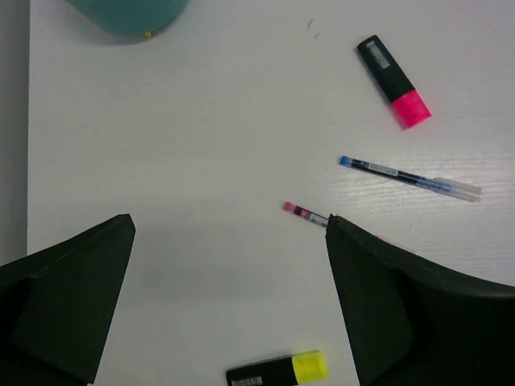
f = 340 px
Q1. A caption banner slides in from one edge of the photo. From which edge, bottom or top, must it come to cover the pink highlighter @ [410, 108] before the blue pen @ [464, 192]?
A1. Top.

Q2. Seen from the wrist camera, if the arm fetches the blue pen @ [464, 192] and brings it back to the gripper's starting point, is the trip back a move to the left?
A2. Yes.

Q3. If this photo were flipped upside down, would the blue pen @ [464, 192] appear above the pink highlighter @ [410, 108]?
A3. Yes.

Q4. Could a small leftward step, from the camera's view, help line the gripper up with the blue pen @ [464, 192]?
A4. No.

